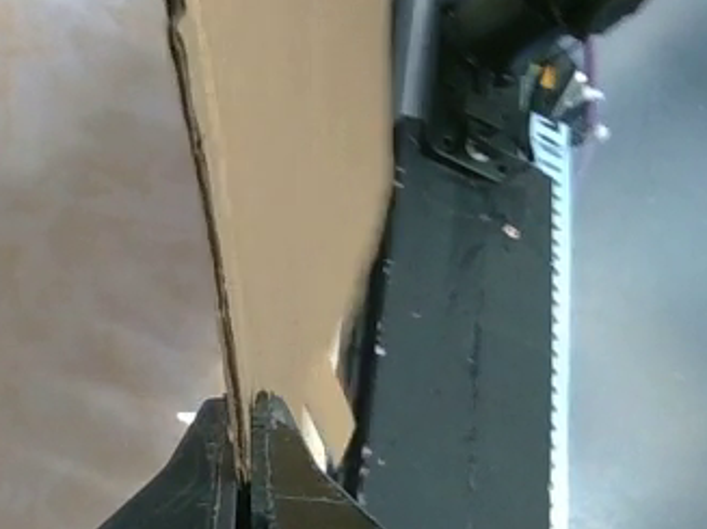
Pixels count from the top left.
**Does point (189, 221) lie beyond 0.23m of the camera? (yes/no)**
Yes.

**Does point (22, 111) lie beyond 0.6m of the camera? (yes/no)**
No.

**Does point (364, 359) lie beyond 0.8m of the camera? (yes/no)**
No.

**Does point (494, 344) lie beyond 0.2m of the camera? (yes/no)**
Yes.

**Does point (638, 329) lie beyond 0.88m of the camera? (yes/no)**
No.

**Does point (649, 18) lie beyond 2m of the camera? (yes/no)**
No.

